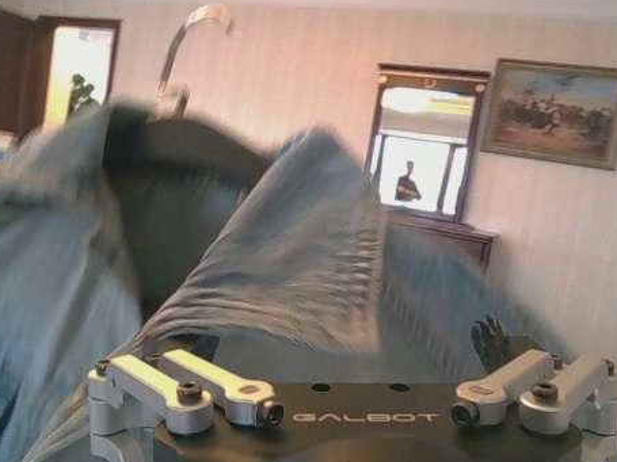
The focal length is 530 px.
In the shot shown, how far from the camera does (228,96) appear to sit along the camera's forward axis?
4128mm

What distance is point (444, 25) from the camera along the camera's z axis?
11.506 feet

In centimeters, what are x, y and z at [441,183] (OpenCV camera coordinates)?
(89.7, -32.2, 355.2)

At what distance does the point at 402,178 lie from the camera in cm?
364.8

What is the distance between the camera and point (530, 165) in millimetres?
3364

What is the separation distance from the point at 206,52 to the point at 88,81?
4.009 ft

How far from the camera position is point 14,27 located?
4547 millimetres

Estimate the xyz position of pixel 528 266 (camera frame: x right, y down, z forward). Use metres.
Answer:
(1.426, 0.228, 3.406)

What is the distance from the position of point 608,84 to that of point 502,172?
2.680 feet

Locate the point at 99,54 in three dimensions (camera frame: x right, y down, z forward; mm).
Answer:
(-1809, -1531, 4574)

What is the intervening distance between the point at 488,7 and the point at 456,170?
108.8 centimetres

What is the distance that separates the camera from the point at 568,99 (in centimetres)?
325.4

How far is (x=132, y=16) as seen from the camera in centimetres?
441.5

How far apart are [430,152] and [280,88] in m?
1.24

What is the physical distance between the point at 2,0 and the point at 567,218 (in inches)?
189.54

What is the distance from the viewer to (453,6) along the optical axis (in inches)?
136.85

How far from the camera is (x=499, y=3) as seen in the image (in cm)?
337.0

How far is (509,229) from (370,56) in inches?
60.35
